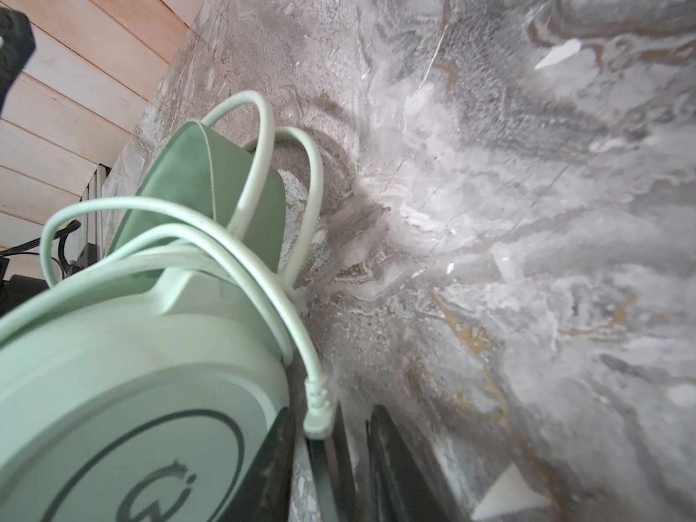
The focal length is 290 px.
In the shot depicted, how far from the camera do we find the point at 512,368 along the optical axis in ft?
0.292

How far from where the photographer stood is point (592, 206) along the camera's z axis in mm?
89

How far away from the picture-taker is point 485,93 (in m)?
0.117

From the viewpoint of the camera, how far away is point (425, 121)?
0.421 ft

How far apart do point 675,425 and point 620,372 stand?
0.012 m

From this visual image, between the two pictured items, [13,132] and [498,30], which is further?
[13,132]

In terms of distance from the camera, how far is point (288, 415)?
0.283ft

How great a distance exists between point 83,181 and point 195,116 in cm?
39.8

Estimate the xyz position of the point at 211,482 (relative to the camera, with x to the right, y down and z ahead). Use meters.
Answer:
(-0.045, 0.068, 0.094)

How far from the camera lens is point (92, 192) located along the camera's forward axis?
0.476m

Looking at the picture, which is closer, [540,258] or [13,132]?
[540,258]

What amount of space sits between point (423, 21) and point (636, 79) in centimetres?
9.4

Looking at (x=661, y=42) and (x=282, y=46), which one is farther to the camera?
(x=282, y=46)

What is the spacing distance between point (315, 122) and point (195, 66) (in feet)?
0.881

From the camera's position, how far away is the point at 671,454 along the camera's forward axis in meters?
0.070

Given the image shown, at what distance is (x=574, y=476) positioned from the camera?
0.077m

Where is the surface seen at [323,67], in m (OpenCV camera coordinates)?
(-0.016, -0.115, 0.182)
